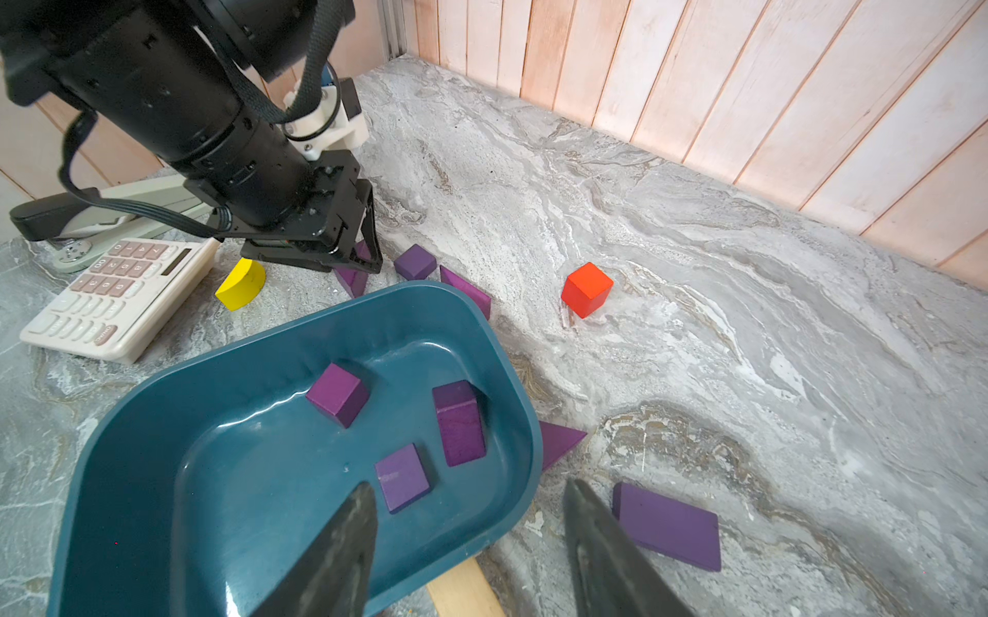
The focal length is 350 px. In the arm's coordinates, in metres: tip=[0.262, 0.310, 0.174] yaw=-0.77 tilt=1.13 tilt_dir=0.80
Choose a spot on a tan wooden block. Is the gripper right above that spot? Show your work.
Tan wooden block: at (465, 586)
Spot straight below the gripper: (477, 543)
Gap right in the image ~ -0.007 m
Gap up in the image ~ -0.016 m
Image right, in the arm's axes = (cos(yaw), sin(yaw)) = (cos(-0.77), sin(-0.77)) = (0.718, -0.696)
Image up, in the arm's axes = (-sin(yaw), cos(yaw)) = (0.696, 0.718)
Move = gap right * image right + gap up * image up = -0.007 * (0.718, -0.696) + (-0.016) * (0.696, 0.718) = (-0.016, -0.007) m
New position = tip + move = (0.262, 0.310) + (-0.016, -0.007) = (0.246, 0.303) m
Distance to move = sqrt((-0.016)**2 + (-0.007)**2) = 0.017 m
Lined up (within 0.02 m)? 0.017 < 0.02, so yes
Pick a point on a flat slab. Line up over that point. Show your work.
Flat slab: at (665, 527)
Spot straight below the gripper: (477, 543)
Gap right in the image ~ 0.119 m
Gap up in the image ~ 0.012 m
Image right, in the arm's axes = (cos(yaw), sin(yaw)) = (cos(-0.77), sin(-0.77)) = (0.718, -0.696)
Image up, in the arm's axes = (-sin(yaw), cos(yaw)) = (0.696, 0.718)
Move = gap right * image right + gap up * image up = 0.119 * (0.718, -0.696) + 0.012 * (0.696, 0.718) = (0.094, -0.074) m
New position = tip + move = (0.262, 0.310) + (0.094, -0.074) = (0.356, 0.236) m
Distance to move = sqrt(0.094**2 + (-0.074)**2) = 0.120 m
Lined up to begin with (within 0.02 m)? 0.120 >= 0.02, so no
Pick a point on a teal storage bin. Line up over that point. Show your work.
Teal storage bin: at (241, 480)
Spot straight below the gripper: (477, 543)
Gap right in the image ~ -0.170 m
Gap up in the image ~ 0.040 m
Image right, in the arm's axes = (cos(yaw), sin(yaw)) = (cos(-0.77), sin(-0.77)) = (0.718, -0.696)
Image up, in the arm's axes = (-sin(yaw), cos(yaw)) = (0.696, 0.718)
Move = gap right * image right + gap up * image up = -0.170 * (0.718, -0.696) + 0.040 * (0.696, 0.718) = (-0.094, 0.147) m
New position = tip + move = (0.262, 0.310) + (-0.094, 0.147) = (0.168, 0.457) m
Distance to move = sqrt((-0.094)**2 + 0.147**2) = 0.174 m
Lined up to begin with (within 0.02 m)? 0.174 >= 0.02, so no
